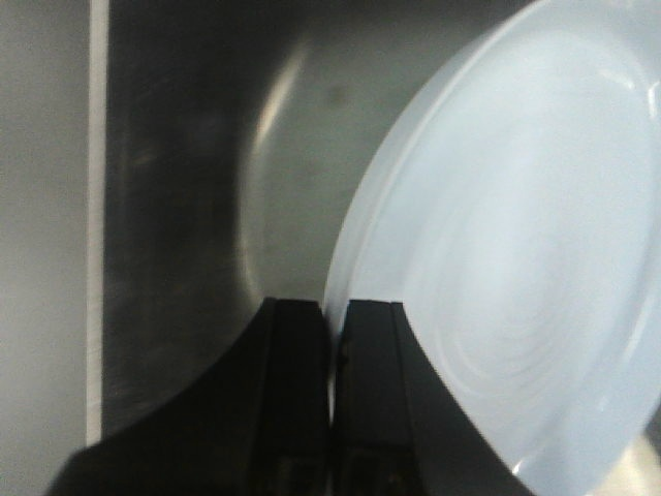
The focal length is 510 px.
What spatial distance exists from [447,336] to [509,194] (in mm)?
47

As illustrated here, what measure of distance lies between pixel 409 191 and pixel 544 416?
4.23 inches

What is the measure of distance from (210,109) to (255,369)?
0.100 metres

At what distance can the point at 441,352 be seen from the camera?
0.152 metres

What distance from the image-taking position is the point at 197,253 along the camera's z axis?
0.573ft

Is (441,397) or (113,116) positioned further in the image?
(113,116)

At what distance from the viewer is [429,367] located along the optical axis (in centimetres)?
8.8

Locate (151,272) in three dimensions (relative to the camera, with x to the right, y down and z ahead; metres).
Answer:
(-0.056, 0.016, 0.172)

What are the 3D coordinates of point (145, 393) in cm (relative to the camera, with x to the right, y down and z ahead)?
(-5.9, 5.7, 17.5)

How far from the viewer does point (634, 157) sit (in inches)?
6.67

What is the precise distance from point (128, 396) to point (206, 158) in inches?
3.34

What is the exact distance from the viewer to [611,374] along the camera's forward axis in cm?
19.6

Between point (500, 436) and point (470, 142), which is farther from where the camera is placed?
point (500, 436)

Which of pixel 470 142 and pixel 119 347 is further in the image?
pixel 119 347

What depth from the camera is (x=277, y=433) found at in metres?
0.072

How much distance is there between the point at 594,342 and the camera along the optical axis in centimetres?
19.1

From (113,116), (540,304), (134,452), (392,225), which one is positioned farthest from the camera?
(540,304)

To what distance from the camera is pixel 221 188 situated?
0.169 m

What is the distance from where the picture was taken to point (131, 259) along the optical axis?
168mm

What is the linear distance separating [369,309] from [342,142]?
0.095 m

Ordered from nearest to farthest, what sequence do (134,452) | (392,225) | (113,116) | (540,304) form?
1. (134,452)
2. (392,225)
3. (113,116)
4. (540,304)

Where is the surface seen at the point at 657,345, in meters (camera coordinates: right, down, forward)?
(0.145, 0.052, 0.220)

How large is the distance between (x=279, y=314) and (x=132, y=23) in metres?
0.100
